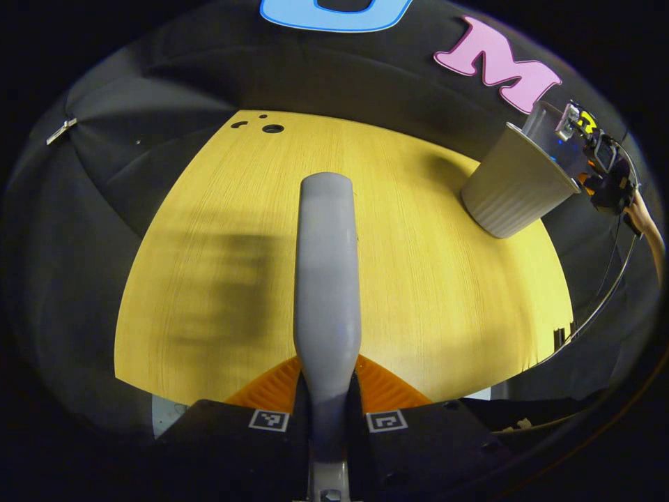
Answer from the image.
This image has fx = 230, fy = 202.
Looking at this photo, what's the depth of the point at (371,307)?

11.1in

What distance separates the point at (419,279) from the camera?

12.6in

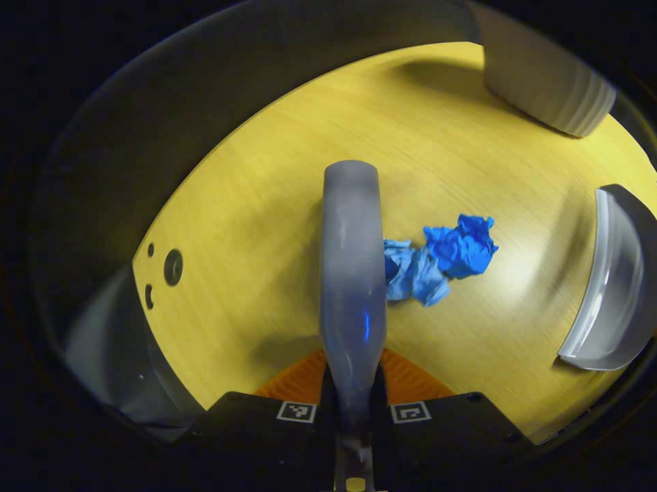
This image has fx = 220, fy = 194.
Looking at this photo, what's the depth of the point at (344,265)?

4.2in

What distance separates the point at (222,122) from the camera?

9.5in

